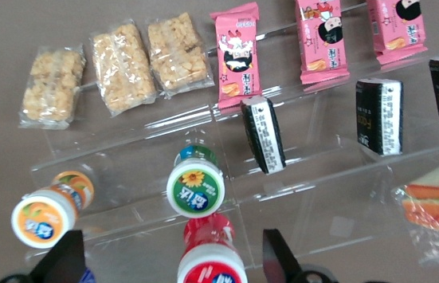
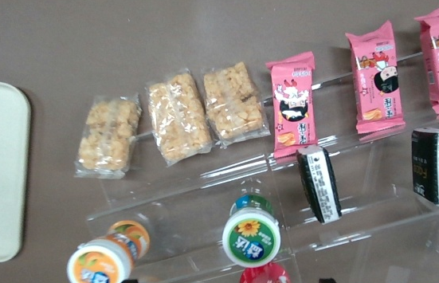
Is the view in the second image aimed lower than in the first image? No
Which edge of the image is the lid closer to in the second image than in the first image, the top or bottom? Bottom
